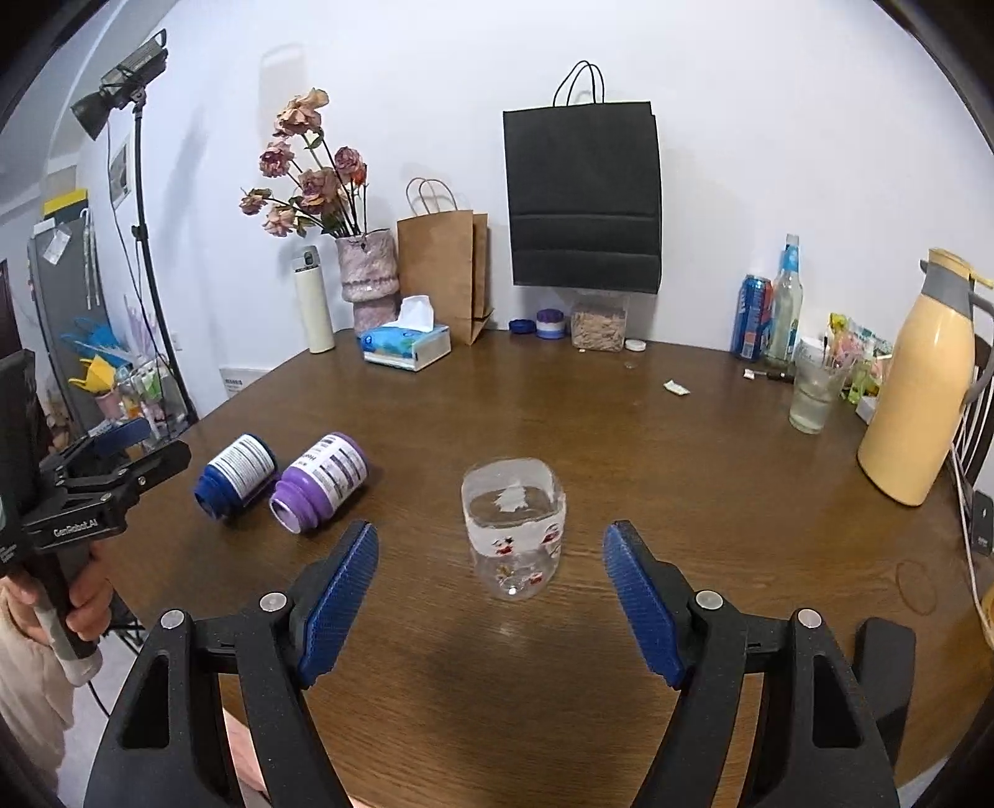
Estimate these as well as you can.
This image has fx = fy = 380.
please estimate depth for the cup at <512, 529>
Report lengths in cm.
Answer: Roughly 21.6 cm.
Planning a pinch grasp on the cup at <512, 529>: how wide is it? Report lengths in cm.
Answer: Roughly 6.1 cm.
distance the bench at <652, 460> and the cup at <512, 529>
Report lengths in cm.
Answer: Roughly 24.6 cm.
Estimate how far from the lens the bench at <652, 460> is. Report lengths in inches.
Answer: Roughly 15.6 in.
